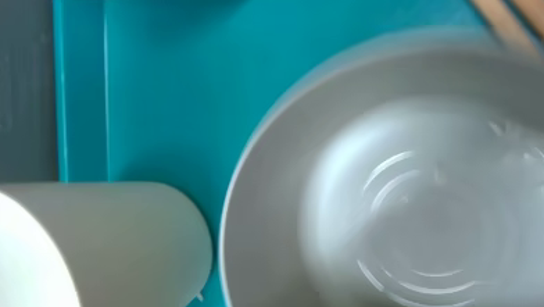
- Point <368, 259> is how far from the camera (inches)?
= 6.2
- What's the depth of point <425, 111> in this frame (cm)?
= 14.3
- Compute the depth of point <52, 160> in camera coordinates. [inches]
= 8.5
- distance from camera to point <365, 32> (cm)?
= 16.5
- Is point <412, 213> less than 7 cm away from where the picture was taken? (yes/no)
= no
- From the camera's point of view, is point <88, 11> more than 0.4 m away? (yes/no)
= no
